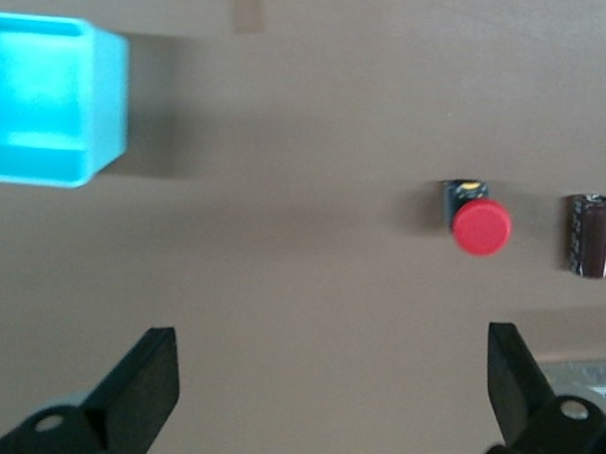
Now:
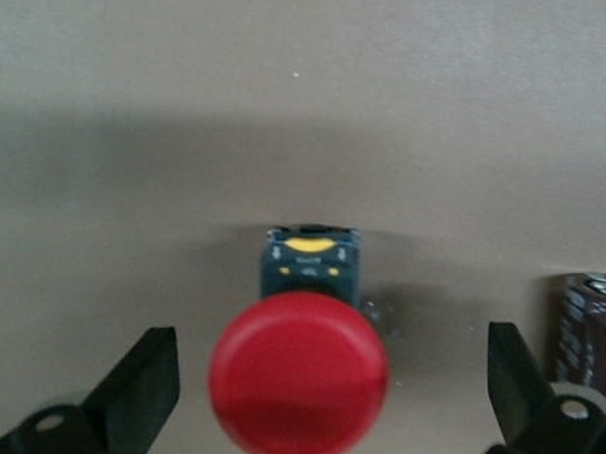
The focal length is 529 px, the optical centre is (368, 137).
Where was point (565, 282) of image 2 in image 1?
[573, 197]
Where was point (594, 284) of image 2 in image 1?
[586, 197]
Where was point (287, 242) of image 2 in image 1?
[461, 186]
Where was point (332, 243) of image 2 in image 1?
[479, 185]
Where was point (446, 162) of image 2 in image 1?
[517, 148]
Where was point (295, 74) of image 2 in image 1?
[450, 115]
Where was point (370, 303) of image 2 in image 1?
hidden
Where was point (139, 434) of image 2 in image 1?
on the gripper
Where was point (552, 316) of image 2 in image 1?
[568, 213]
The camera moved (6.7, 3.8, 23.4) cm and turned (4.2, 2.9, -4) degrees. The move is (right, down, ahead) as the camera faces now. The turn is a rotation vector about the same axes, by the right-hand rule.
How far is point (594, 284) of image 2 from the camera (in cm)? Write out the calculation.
In image 1: (586, 197)
Lens distortion: small
With the camera's turn undone = (586, 197) rotated by (-4.2, -2.9, 4) degrees = (552, 249)
Parallax in x = 552 − 594 = -42 px
Pixels from centre = 552 − 368 = 184 px
Depth = (focal length × move right − pixels from centre × move ahead) ÷ parallax = (529 × 6.7 − 184 × 23.4) ÷ (-42) = (3544.3 − 4305.6) ÷ (-42) = -761.3 ÷ (-42) = 18.1 cm
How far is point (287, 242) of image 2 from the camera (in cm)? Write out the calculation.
In image 1: (461, 186)
Lens distortion: small
With the camera's turn undone = (461, 186) rotated by (-4.2, -2.9, 4) degrees = (429, 230)
Parallax in x = 429 − 287 = 142 px
Pixels from centre = 429 − 368 = 61 px
Depth = (focal length × move right − pixels from centre × move ahead) ÷ parallax = (529 × 6.7 − 61 × 23.4) ÷ 142 = (3544.3 − 1427.4) ÷ 142 = 2116.9 ÷ 142 = 14.9 cm
